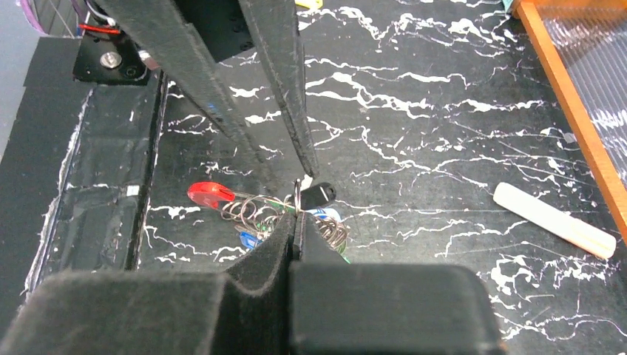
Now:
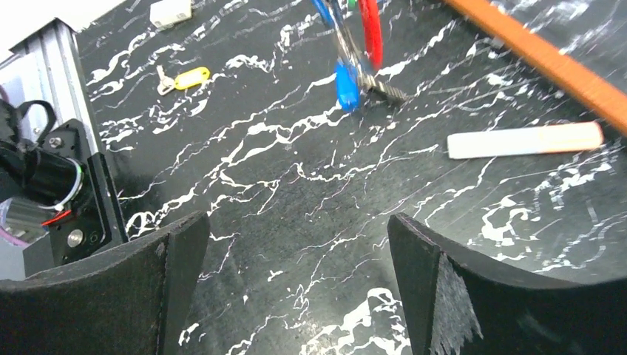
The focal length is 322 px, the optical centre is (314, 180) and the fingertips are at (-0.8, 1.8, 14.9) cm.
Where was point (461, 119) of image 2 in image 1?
[514, 176]
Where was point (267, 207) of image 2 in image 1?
[319, 147]
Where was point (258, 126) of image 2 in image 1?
[344, 76]
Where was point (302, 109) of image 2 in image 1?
[390, 88]
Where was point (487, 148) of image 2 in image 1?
[526, 210]
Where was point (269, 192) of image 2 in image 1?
[328, 136]
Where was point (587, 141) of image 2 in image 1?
[603, 249]
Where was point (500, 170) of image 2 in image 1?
[526, 233]
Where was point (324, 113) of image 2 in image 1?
[407, 102]
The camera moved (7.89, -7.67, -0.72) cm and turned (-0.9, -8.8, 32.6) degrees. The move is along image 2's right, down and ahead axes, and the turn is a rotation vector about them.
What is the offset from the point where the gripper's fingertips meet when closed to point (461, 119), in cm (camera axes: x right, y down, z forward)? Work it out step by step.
Same point in image 1: (514, 176)
Lens distortion: small
With the camera's turn undone = (514, 176) rotated by (0.9, 8.8, -32.6) degrees = (548, 36)
Parallax in x = 548 − 461 = 87 px
Pixels from centre = 548 − 314 = 234 px
Depth = (focal length × move right − pixels from centre × move ahead) ÷ parallax = (322 × 7.89 − 234 × (-0.72)) ÷ 87 = (2540.58 − (-168.48)) ÷ 87 = 2709.06 ÷ 87 = 31.1 cm
Right of the camera = (x − centre x) × depth ÷ focal length = (461 − 314) × 31.1 ÷ 322 = 14.2 cm
Down from the camera = (y − centre y) × depth ÷ focal length = (119 − 180) × 31.1 ÷ 322 = -5.9 cm
Offset = (right, down, depth) − fingertips = (14.2, -5.9, 31.1) − (-0.8, 1.8, 14.9) = (15.0, -7.7, 16.2) cm
Between the fingers? no
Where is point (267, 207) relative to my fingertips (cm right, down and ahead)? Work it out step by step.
Same point in image 1: (319, 147)
Lens distortion: small
With the camera's turn undone = (319, 147) rotated by (0.9, 8.8, -32.6) degrees = (346, 131)
Parallax in x = 346 − 267 = 79 px
Pixels from centre = 346 − 314 = 32 px
Depth = (focal length × move right − pixels from centre × move ahead) ÷ parallax = (322 × 7.89 − 32 × (-0.72)) ÷ 79 = (2540.58 − (-23.04)) ÷ 79 = 2563.62 ÷ 79 = 32.5 cm
Right of the camera = (x − centre x) × depth ÷ focal length = (267 − 314) × 32.5 ÷ 322 = -4.7 cm
Down from the camera = (y − centre y) × depth ÷ focal length = (207 − 180) × 32.5 ÷ 322 = 2.7 cm
Offset = (right, down, depth) − fingertips = (-4.7, 2.7, 32.5) − (-0.8, 1.8, 14.9) = (-3.9, 0.9, 17.6) cm
Between the fingers? no
